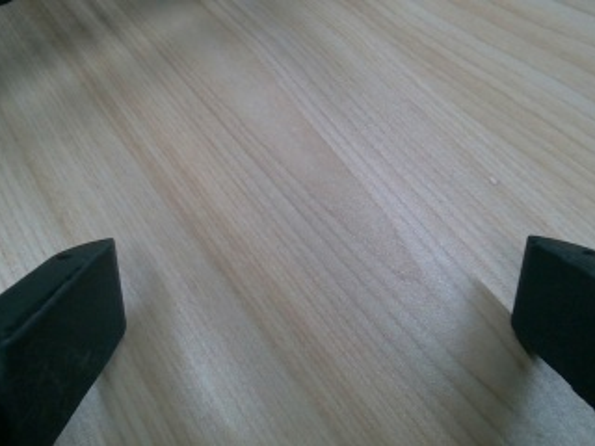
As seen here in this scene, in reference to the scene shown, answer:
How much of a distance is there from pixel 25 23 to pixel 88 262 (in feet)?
0.399

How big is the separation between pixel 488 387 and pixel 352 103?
3.38 inches

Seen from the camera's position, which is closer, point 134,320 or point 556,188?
point 134,320

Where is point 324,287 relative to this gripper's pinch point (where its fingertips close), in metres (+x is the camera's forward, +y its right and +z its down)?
(-0.013, 0.002, 0.009)

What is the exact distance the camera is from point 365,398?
0.290ft

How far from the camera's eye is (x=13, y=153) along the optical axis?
4.48 inches

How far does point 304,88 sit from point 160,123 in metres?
0.046

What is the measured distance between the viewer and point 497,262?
10.4cm

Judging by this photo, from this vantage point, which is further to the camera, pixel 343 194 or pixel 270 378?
pixel 343 194

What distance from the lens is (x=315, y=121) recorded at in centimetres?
12.3

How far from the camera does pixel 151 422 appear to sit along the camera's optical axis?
0.277ft

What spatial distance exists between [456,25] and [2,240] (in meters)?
0.158

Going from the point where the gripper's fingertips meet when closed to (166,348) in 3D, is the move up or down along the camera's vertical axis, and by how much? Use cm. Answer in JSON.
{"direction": "down", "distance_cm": 2.2}

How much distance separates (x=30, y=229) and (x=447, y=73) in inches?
5.24

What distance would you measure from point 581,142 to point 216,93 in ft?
0.364

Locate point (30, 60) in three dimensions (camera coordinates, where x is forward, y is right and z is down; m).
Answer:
(0.131, -0.089, -0.054)

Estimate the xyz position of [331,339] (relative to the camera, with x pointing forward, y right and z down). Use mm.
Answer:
(94, 8, 27)

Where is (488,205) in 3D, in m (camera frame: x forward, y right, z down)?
(0.111, 0.052, -0.005)

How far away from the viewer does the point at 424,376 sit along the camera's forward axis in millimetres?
91

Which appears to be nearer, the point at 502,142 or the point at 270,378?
the point at 270,378

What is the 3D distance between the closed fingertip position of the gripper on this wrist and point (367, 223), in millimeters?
16

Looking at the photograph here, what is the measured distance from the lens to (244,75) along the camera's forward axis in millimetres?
131

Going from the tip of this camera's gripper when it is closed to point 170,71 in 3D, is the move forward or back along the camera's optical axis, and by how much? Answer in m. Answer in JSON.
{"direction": "forward", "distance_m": 0.018}

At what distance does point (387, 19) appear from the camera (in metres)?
0.145

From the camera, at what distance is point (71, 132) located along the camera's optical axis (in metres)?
0.118
